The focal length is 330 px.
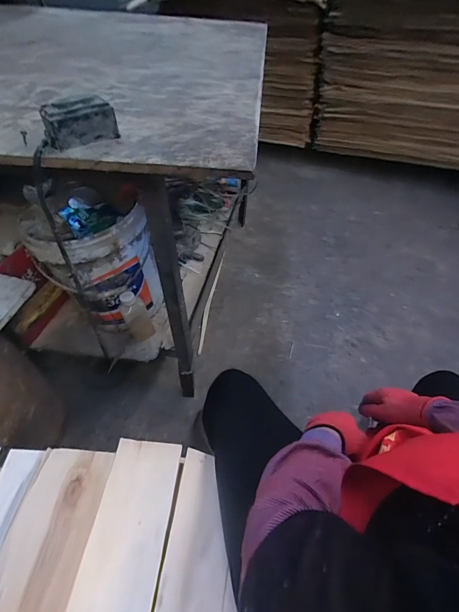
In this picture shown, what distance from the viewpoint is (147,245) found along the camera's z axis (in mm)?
929

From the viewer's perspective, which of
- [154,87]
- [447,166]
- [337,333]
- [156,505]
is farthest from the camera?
[447,166]

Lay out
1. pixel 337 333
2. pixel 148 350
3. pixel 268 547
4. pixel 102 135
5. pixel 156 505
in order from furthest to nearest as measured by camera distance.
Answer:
pixel 337 333 > pixel 148 350 > pixel 102 135 > pixel 156 505 > pixel 268 547

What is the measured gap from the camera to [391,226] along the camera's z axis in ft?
5.632

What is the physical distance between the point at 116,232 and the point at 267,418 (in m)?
0.555

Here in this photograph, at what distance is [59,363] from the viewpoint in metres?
1.227

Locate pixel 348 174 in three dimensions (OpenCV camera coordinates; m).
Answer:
(0.720, -0.798, 2.009)

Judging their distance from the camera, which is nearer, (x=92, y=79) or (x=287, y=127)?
(x=92, y=79)

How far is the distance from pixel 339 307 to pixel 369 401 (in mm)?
819

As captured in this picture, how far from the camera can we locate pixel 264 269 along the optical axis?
5.312 feet

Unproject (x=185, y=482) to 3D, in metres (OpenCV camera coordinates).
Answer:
(-0.068, 0.277, 0.522)

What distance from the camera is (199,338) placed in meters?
1.249

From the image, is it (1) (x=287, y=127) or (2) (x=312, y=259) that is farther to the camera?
(1) (x=287, y=127)

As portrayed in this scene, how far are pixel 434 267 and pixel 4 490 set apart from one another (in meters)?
1.712

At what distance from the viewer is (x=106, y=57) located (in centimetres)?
90.6

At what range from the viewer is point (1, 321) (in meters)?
0.757

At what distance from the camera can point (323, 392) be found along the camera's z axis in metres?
1.169

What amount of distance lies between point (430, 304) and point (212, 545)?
4.373 feet

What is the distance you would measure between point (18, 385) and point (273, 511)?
82.5cm

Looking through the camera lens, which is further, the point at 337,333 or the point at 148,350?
the point at 337,333

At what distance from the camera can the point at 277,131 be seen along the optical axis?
207.8 cm

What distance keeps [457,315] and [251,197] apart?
1.192m

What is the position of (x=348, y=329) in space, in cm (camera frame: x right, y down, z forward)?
(48.4, 9.5, 135.4)
